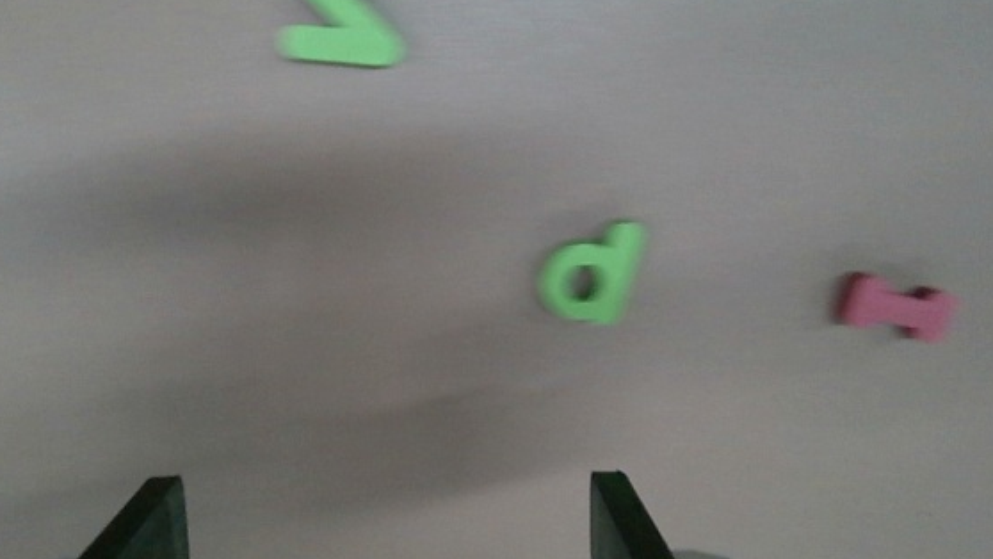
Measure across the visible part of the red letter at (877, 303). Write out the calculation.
Real span ≈ 3.4 cm
Endpoints: (837, 295), (948, 317)
Span in pixels = sqrt((948 - 837)^2 + (317 - 295)^2) = 113 px
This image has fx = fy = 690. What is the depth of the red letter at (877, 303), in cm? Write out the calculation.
Distance = focal length * real span / span in pixels = 690 * 3.4 / 113 = 20.8 cm
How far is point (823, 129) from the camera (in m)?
0.21
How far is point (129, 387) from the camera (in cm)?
21.1
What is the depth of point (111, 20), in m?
0.19
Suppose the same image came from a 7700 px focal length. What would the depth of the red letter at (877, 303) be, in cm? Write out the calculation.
Distance = focal length * real span / span in pixels = 7700 * 3.4 / 113 = 231.7 cm
